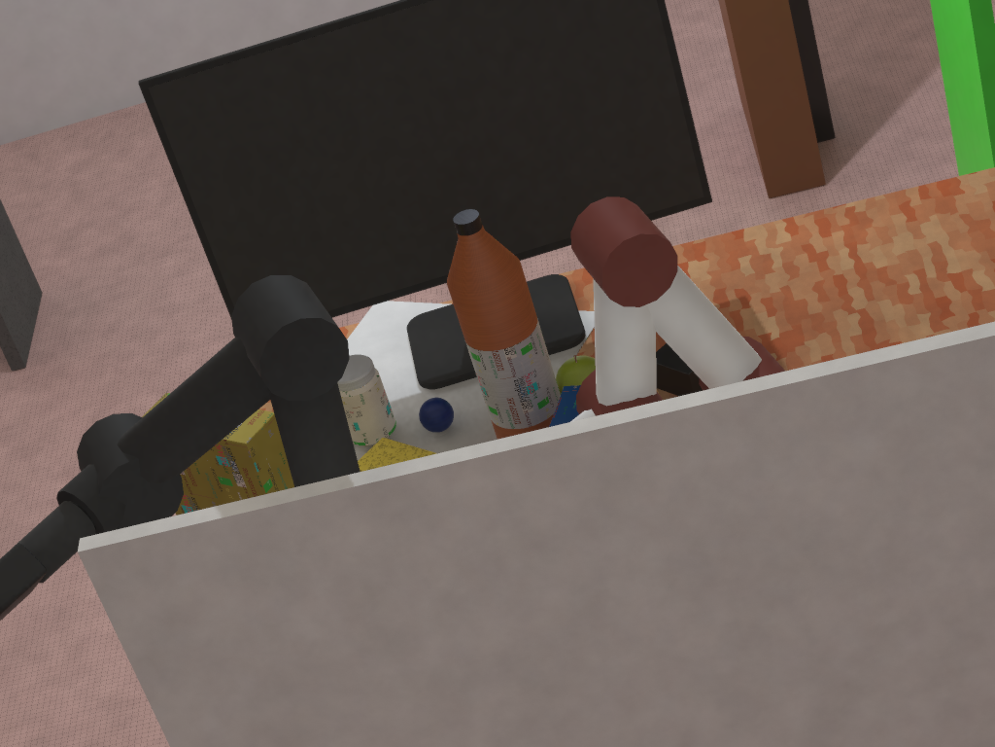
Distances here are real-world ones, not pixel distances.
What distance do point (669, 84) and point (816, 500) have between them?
817 millimetres

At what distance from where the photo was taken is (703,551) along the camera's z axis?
2.112m

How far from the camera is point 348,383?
272.6 centimetres

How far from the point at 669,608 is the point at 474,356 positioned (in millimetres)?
566

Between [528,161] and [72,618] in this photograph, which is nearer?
[528,161]

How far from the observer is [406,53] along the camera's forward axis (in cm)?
267.6

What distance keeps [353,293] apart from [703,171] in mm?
462

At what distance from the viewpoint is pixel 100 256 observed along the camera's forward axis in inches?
204.74

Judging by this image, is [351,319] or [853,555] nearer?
[853,555]

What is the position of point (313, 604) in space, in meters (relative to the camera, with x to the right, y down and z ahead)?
(-0.172, 0.216, 2.127)

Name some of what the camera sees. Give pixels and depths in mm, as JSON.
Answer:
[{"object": "jar", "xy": [365, 402], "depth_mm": 2742}, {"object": "ball", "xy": [436, 414], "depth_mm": 2742}]

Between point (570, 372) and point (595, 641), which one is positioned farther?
point (570, 372)

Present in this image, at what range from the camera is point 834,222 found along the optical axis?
9.588ft

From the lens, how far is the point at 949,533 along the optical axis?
211.3cm

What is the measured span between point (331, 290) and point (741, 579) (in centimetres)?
88.0

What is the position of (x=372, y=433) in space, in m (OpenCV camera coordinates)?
(-0.152, 0.073, 2.767)

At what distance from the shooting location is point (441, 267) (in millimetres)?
2843

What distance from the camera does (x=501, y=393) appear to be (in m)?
2.638
